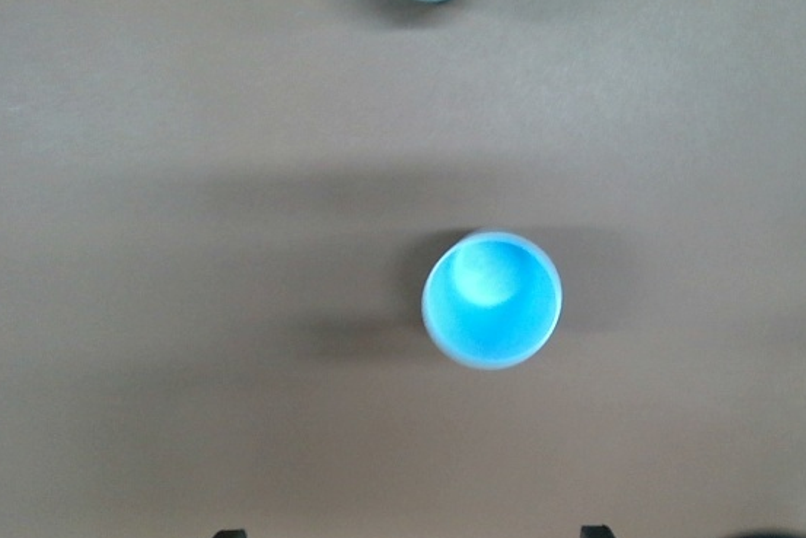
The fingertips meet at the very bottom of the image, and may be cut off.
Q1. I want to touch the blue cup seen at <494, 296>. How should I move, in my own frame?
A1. 4.1 cm right, 5.5 cm up, 23.3 cm forward

